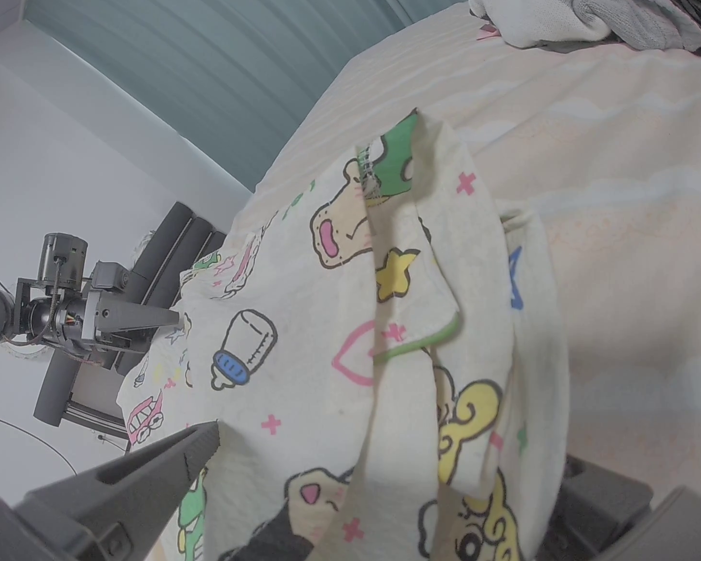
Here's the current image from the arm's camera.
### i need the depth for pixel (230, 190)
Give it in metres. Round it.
~1.83 m

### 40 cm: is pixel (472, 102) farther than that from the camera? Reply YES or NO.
NO

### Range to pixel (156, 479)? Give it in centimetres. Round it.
~5 cm

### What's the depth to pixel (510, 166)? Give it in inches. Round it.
~5 in

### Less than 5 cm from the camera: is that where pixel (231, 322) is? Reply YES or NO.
NO

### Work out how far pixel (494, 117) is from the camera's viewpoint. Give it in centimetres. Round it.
~14 cm

